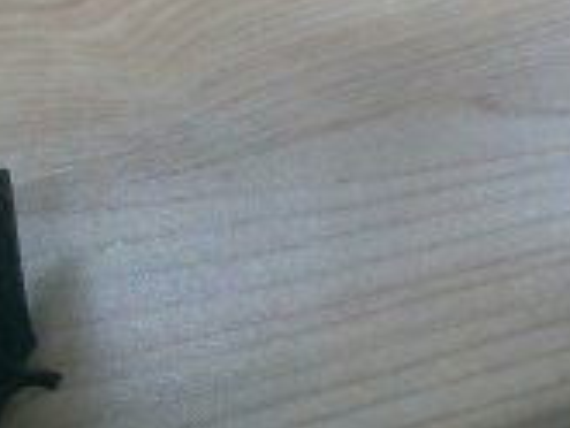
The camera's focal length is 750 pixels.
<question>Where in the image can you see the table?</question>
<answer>(402, 29)</answer>
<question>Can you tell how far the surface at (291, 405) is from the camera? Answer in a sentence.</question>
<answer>The camera is separated from the surface at (291, 405) by 0.122 meters.</answer>
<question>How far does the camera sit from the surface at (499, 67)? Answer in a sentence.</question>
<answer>The depth of the surface at (499, 67) is 0.142 meters.</answer>
